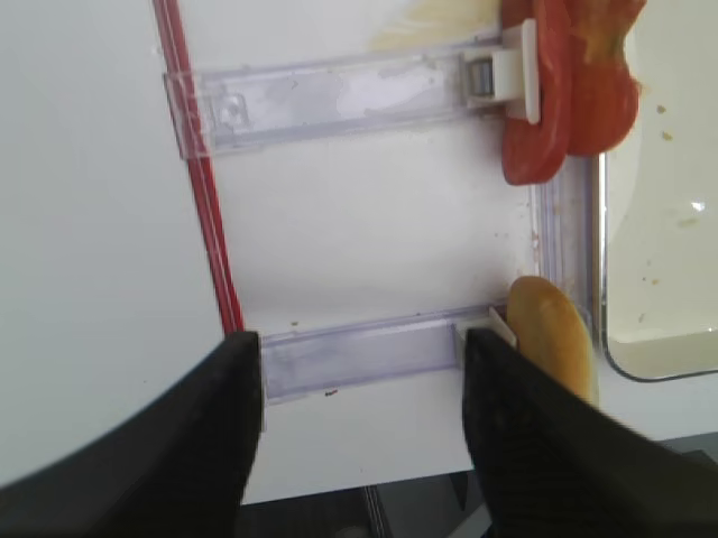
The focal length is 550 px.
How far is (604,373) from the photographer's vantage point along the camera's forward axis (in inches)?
12.24

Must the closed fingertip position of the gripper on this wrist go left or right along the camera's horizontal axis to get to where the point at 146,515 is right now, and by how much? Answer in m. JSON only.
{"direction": "left", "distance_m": 0.024}

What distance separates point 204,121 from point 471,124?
0.414ft

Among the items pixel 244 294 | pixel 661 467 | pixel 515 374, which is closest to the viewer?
pixel 661 467

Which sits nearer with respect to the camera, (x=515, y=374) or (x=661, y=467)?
(x=661, y=467)

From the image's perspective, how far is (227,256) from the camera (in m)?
0.27

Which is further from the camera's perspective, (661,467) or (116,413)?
(116,413)

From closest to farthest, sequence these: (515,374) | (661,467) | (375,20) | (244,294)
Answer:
(661,467)
(515,374)
(375,20)
(244,294)

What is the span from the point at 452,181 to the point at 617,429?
0.20m

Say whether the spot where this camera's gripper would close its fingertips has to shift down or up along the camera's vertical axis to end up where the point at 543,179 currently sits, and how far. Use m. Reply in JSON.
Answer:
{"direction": "up", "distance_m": 0.054}

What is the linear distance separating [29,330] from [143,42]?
0.501 feet

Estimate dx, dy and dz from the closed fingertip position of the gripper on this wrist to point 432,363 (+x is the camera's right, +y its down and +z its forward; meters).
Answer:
(0.038, 0.038, 0.179)

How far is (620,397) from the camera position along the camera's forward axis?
316mm

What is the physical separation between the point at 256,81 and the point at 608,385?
25.1 cm

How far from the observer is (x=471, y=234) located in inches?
11.06

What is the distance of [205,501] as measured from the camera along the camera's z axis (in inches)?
3.25

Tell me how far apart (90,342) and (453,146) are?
20.7cm

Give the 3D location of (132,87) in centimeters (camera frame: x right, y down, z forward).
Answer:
(-10.2, -7.0, 24.9)

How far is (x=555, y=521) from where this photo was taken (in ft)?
0.23

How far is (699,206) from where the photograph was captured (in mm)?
285

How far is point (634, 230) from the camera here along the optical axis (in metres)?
0.29

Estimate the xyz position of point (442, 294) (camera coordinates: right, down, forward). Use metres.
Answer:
(0.043, 0.027, 0.289)

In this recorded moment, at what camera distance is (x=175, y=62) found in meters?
0.25

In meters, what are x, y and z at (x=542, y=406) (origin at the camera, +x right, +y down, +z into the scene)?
(0.028, 0.025, 0.084)

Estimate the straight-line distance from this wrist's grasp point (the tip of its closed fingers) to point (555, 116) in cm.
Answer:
14.3

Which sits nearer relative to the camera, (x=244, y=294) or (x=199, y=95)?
(x=199, y=95)

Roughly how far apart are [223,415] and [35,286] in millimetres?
225
